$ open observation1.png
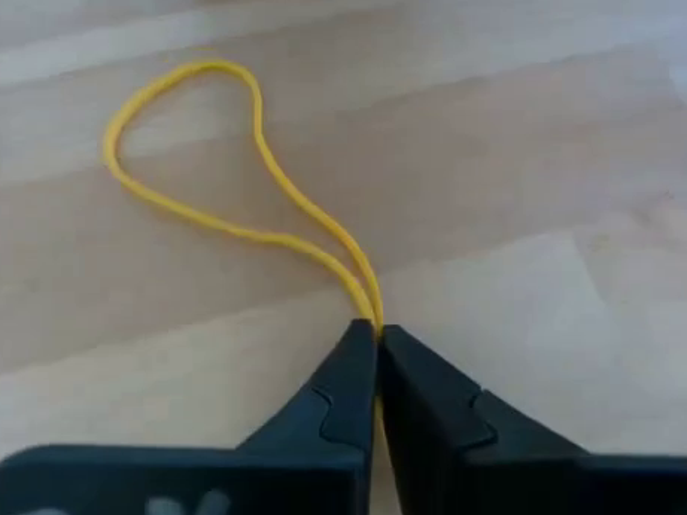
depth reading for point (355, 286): 10.3 centimeters
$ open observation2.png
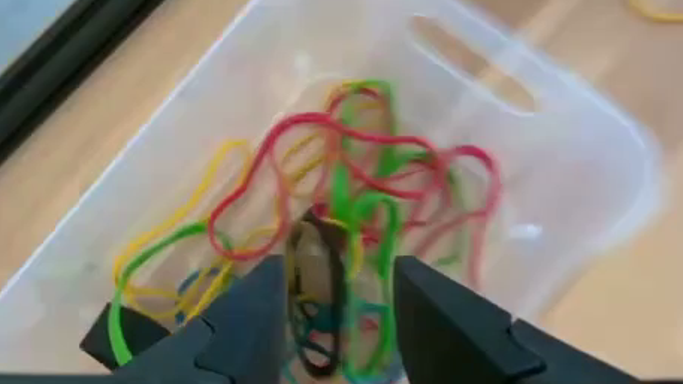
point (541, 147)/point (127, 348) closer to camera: point (127, 348)
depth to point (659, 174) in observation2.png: 23.6 centimeters
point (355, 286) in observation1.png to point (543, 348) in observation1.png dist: 4.1 centimeters
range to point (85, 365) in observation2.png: 21.0 centimeters
